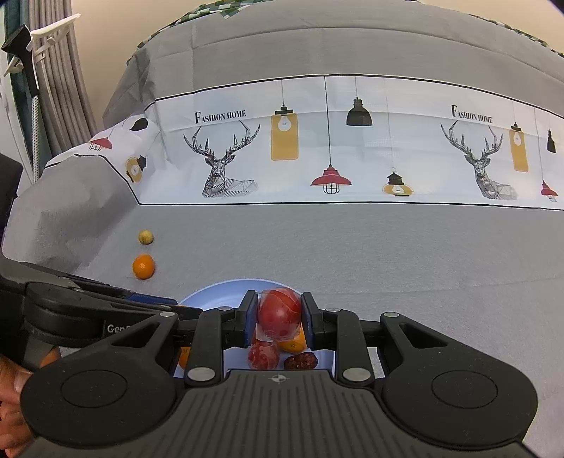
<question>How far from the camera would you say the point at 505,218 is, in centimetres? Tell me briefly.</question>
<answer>It's about 38.2 centimeters away.</answer>
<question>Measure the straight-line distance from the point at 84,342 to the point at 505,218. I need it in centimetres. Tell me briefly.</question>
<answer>Close to 61.9 centimeters.</answer>
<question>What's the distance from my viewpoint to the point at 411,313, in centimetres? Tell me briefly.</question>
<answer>Approximately 27.9 centimeters.</answer>
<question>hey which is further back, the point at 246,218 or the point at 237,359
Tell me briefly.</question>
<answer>Farther: the point at 246,218</answer>
